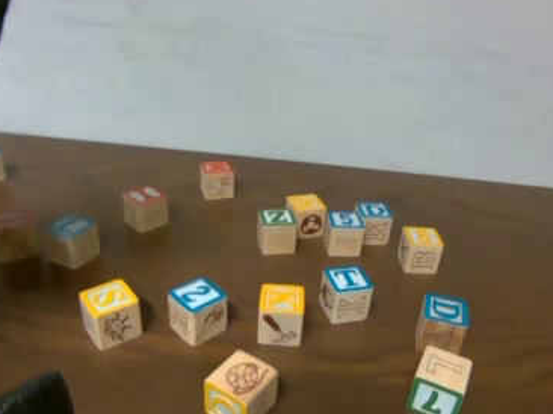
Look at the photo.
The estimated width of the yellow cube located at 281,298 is 2.9 cm.
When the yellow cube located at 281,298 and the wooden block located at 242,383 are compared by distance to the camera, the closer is the wooden block.
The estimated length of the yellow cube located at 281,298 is 4.1 cm.
